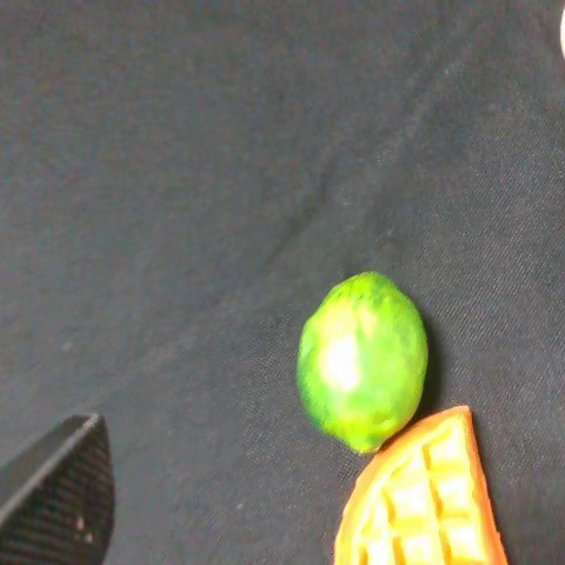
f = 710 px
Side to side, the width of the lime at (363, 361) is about 0.068 m.
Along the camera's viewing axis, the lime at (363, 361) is 0.335 m out.
